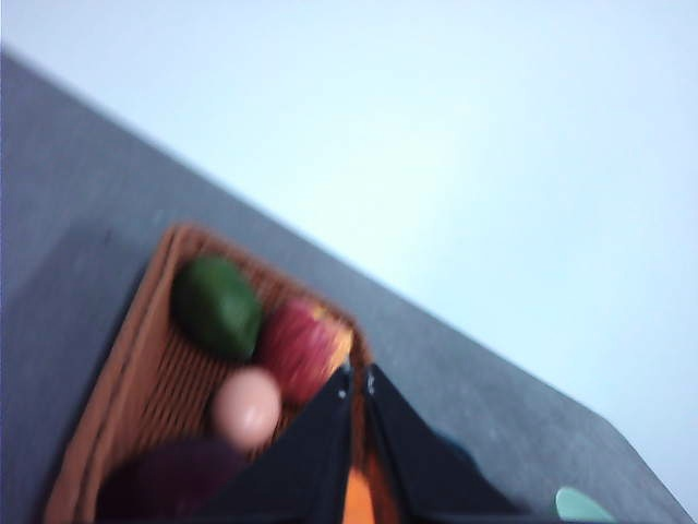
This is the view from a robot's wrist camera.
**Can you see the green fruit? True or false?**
true

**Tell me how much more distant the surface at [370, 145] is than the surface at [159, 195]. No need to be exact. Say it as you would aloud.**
sixteen centimetres

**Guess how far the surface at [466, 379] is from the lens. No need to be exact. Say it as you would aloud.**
seventy-four centimetres

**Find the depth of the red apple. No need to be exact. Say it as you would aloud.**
thirty-six centimetres

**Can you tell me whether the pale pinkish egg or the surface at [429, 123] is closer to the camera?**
the pale pinkish egg

